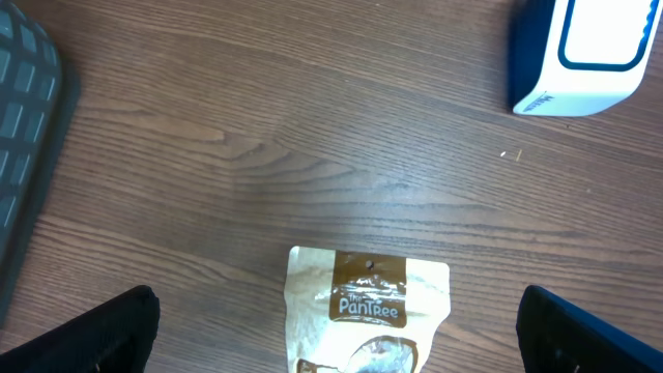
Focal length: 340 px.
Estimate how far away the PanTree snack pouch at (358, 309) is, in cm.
32.7
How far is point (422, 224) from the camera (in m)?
0.33
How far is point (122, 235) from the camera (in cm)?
32.3
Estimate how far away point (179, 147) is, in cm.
33.0
